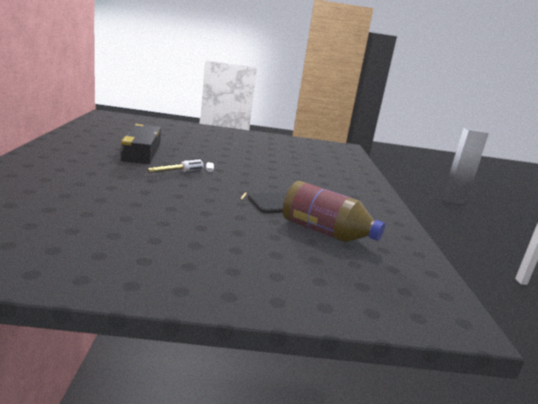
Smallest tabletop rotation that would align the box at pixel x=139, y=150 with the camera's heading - 8°
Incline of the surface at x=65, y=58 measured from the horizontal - 90°
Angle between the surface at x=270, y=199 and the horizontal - 0°
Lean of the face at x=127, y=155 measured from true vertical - 0°
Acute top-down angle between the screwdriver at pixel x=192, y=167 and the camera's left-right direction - 41°
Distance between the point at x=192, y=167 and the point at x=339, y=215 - 0.36 meters
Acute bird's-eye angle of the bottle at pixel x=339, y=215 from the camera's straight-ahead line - 60°
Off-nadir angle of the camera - 68°
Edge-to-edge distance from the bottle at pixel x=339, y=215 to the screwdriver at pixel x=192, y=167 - 0.25 meters
